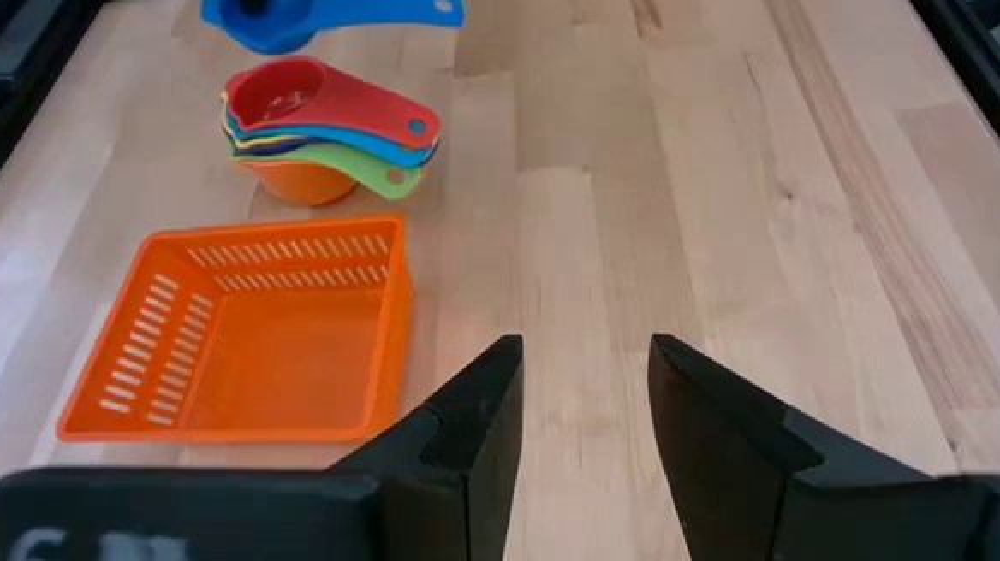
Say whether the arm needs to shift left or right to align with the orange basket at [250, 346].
Left.
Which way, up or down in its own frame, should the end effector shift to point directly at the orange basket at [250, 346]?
Down.
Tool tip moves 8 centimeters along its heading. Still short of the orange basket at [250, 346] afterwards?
Yes.
